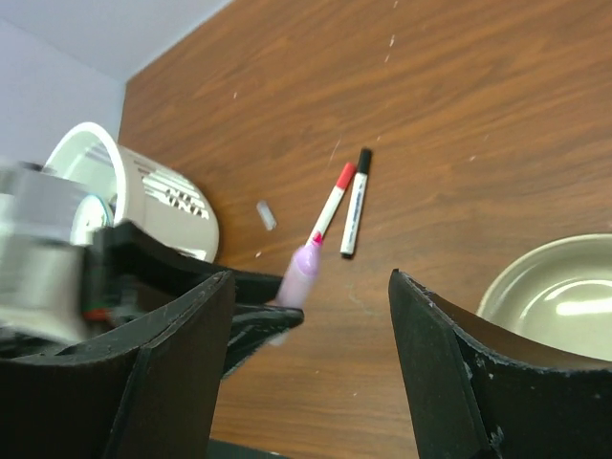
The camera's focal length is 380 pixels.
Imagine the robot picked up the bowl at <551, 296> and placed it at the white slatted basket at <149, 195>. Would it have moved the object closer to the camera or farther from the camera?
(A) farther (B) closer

A

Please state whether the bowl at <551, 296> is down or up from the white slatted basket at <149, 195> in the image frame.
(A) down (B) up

A

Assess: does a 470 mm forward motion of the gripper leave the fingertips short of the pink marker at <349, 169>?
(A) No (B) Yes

A

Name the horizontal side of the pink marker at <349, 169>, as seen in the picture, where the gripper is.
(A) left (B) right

A

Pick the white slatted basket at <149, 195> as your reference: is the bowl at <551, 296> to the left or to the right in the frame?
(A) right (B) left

A

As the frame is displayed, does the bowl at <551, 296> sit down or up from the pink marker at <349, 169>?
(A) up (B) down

B

